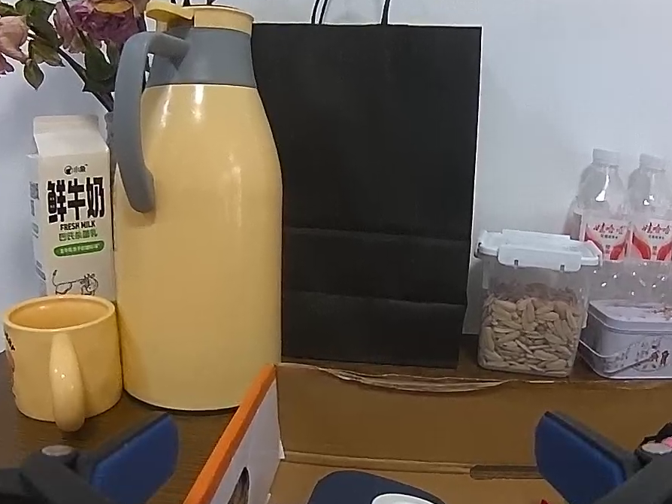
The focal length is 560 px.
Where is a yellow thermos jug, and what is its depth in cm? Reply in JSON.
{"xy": [196, 227], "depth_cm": 39.4}
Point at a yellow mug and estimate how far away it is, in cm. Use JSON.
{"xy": [61, 359], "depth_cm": 34.3}
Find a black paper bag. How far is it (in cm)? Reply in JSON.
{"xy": [376, 197], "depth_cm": 52.4}
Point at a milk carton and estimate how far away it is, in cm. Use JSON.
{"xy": [72, 208], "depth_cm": 47.7}
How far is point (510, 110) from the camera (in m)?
0.601
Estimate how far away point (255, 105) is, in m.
0.421
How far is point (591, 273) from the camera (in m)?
0.501
